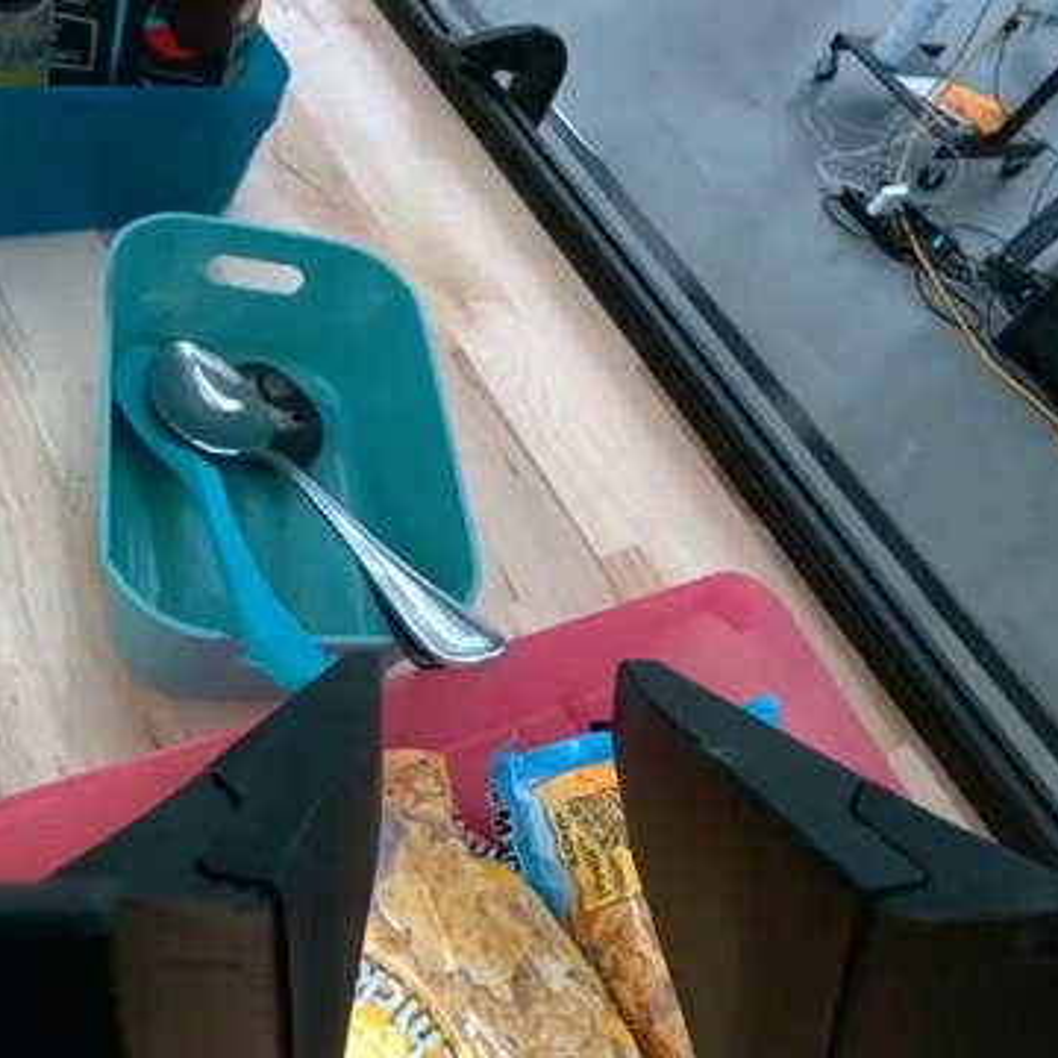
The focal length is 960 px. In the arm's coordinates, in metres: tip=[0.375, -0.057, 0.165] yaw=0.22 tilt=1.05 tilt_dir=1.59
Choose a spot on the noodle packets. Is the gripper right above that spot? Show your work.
Noodle packets: at (486, 912)
Where the gripper would land: (218, 1006)
Offset right in the image: about 0.055 m
Offset up in the image: about 0.016 m
Image right, in the arm's axes = (cos(yaw), sin(yaw)) = (cos(0.22), sin(0.22)) = (0.976, 0.218)
Image up, in the arm's axes = (-sin(yaw), cos(yaw)) = (-0.218, 0.976)
Move = offset right * image right + offset up * image up = 0.055 * (0.976, 0.218) + 0.016 * (-0.218, 0.976) = (0.050, 0.028) m
Target = tip + move = (0.375, -0.057) + (0.050, 0.028) = (0.425, -0.029) m
Distance to move = sqrt(0.050^2 + 0.028^2) = 0.057 m
Lined up (within 0.02 m)? 0.057 >= 0.02, so no
